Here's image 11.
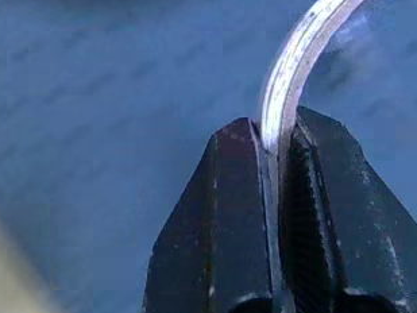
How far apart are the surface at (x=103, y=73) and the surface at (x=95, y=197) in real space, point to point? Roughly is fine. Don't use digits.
Three inches

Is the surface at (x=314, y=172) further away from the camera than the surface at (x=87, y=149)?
No

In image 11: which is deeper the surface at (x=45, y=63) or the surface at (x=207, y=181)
The surface at (x=45, y=63)

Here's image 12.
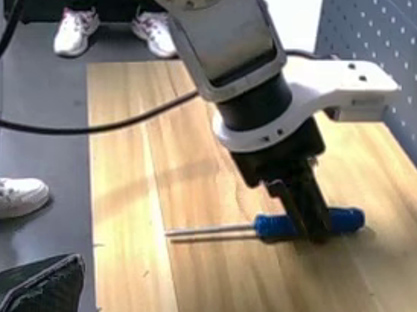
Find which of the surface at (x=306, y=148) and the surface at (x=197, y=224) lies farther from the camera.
The surface at (x=197, y=224)

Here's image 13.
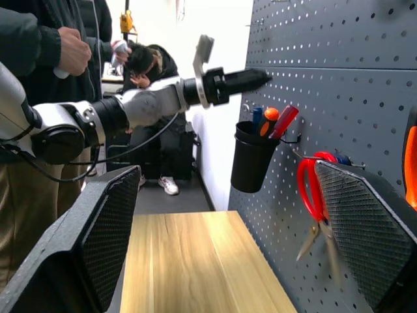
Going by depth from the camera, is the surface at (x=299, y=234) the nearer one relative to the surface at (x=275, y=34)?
Yes

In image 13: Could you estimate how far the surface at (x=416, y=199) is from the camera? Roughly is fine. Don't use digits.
Eight inches

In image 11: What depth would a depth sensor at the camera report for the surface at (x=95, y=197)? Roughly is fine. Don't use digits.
Eleven inches

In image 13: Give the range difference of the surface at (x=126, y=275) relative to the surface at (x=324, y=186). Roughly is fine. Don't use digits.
Fifteen inches

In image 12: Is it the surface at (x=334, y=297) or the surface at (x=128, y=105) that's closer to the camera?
The surface at (x=334, y=297)

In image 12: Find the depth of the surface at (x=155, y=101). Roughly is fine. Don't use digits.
Twenty-five inches

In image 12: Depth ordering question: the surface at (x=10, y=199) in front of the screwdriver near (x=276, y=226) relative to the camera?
No

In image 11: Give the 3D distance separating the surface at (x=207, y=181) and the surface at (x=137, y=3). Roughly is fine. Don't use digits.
Six inches

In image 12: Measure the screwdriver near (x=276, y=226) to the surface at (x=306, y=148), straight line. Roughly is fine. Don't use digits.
Three inches

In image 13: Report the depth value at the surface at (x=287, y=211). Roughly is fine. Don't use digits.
Nineteen inches

